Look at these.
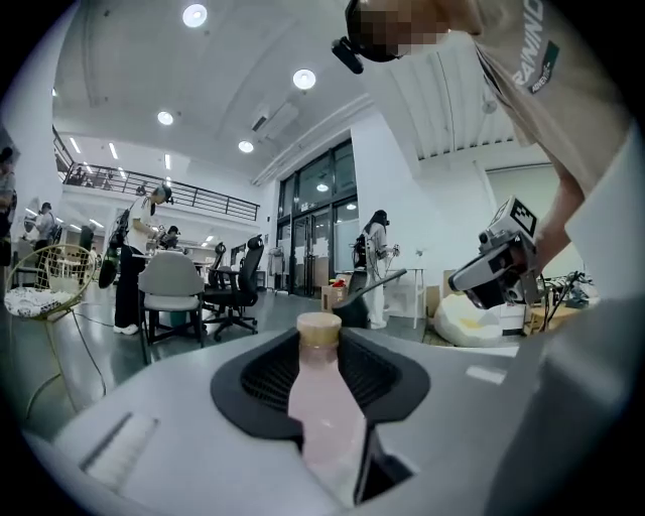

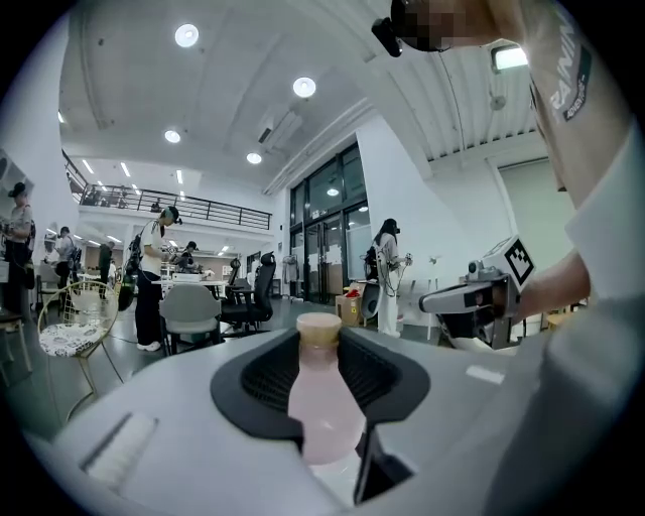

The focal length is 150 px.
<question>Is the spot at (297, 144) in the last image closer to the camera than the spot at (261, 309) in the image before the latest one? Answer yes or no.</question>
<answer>no</answer>
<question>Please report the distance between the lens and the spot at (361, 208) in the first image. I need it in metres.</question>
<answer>2.98 m</answer>
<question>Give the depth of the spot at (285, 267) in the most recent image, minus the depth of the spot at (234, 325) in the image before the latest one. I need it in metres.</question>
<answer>3.03 m</answer>
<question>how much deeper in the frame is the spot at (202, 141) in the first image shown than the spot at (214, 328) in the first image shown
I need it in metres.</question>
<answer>2.37 m</answer>
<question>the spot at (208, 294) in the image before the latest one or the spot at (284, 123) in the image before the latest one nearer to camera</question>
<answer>the spot at (208, 294) in the image before the latest one</answer>
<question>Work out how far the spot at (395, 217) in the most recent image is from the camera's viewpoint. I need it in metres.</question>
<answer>2.56 m</answer>
